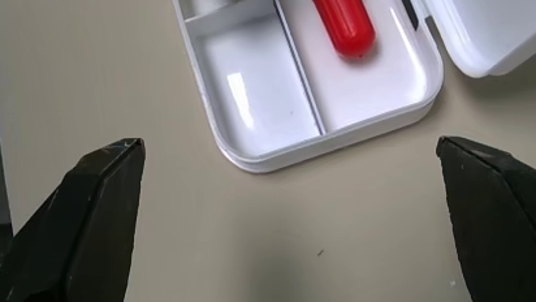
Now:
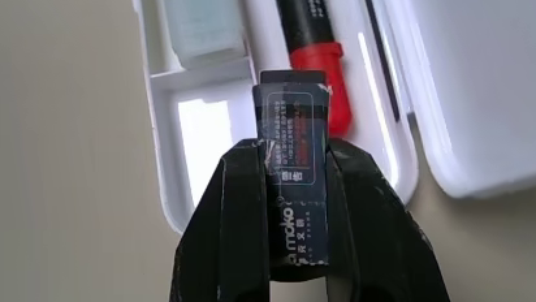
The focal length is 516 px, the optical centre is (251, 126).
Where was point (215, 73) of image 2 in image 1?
[243, 12]
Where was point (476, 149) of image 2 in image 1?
[493, 28]
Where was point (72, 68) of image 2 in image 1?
[110, 31]
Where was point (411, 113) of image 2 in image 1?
[429, 17]
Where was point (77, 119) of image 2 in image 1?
[122, 75]
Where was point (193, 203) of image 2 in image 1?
[240, 132]
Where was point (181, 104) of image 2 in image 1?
[215, 47]
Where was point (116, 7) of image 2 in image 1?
out of view
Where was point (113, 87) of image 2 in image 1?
[151, 42]
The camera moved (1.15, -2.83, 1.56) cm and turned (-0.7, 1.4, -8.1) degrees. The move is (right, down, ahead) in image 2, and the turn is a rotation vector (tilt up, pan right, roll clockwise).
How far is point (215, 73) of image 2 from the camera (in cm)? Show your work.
In image 1: (243, 12)
Lens distortion: small
With the camera's turn undone = (243, 12) rotated by (0.7, -1.4, 8.1) degrees = (247, 4)
Disparity in y = 4 - 73 = -69 px
Pixels from centre = 4 - 126 = -122 px
Depth = (focal length * move down - pixels from centre * move ahead) / disparity = (516 * (-2.83) - (-122) * 1.56) / (-69) = (-1460.28 - (-190.32)) / (-69) = -1269.96 / (-69) = 18.4 cm
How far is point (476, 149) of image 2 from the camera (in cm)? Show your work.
In image 1: (493, 28)
Lens distortion: small
With the camera's turn undone = (493, 28) rotated by (0.7, -1.4, 8.1) degrees = (490, 57)
Disparity in y = 57 - 149 = -92 px
Pixels from centre = 57 - 126 = -69 px
Depth = (focal length * move down - pixels from centre * move ahead) / disparity = (516 * (-2.83) - (-69) * 1.56) / (-92) = (-1460.28 - (-107.64)) / (-92) = -1352.64 / (-92) = 14.7 cm
